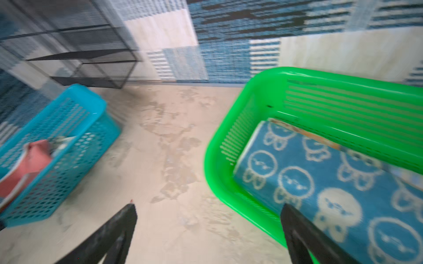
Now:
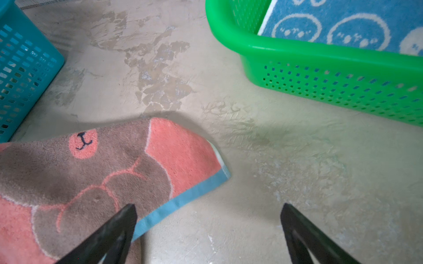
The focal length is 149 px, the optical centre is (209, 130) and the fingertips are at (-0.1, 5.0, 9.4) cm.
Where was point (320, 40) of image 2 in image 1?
[274, 176]
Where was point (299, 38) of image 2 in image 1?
[263, 170]
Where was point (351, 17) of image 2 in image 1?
[293, 167]
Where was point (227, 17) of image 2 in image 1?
[212, 163]
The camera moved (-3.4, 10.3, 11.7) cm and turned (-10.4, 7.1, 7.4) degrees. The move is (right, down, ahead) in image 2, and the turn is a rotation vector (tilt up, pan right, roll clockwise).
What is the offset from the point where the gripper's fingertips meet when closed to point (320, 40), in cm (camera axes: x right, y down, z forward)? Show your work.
In image 1: (274, 176)
Lens distortion: small, but non-square pixels can throw off triangulation
Estimated depth ≈ 15.9 cm
Right of the camera ≈ 11.9 cm
Down from the camera ≈ -9.0 cm
Offset = (right, down, depth) − fingertips = (11.9, -9.0, 15.9) − (-0.1, 5.0, 9.4) = (12.0, -14.0, 6.5) cm
Is that point where the fingertips would close? no
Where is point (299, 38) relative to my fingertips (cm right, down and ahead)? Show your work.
In image 1: (263, 170)
Lens distortion: small, but non-square pixels can throw off triangulation
Estimated depth ≈ 16.8 cm
Right of the camera ≈ 10.2 cm
Down from the camera ≈ -9.7 cm
Offset = (right, down, depth) − fingertips = (10.2, -9.7, 16.8) − (-0.1, 5.0, 9.4) = (10.3, -14.7, 7.4) cm
Is that point where the fingertips would close? no
